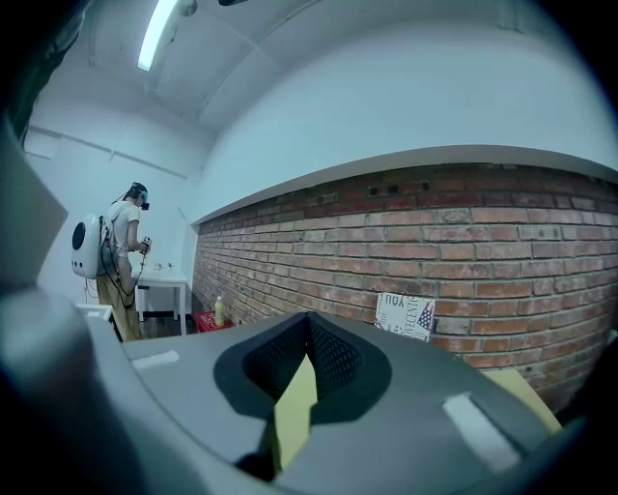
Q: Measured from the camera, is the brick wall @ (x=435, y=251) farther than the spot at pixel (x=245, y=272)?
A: No
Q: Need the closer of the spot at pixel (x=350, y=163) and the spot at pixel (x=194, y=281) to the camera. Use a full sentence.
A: Of the spot at pixel (x=194, y=281) and the spot at pixel (x=350, y=163), the one nearer the lens is the spot at pixel (x=350, y=163).
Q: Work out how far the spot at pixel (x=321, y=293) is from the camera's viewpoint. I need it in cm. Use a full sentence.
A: Looking through the camera, the spot at pixel (x=321, y=293) is about 58.0 centimetres away.
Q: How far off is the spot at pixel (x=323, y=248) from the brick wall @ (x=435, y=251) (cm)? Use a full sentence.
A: The straight-line distance between the brick wall @ (x=435, y=251) and the spot at pixel (x=323, y=248) is 41.1 centimetres.
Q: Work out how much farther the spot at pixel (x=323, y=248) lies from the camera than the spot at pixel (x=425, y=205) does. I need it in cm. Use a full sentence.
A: The depth gap between the spot at pixel (x=425, y=205) and the farther spot at pixel (x=323, y=248) is 20.6 centimetres.
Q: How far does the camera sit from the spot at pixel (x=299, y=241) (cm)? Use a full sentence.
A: From the viewpoint of this photo, the spot at pixel (x=299, y=241) is 69.0 centimetres away.
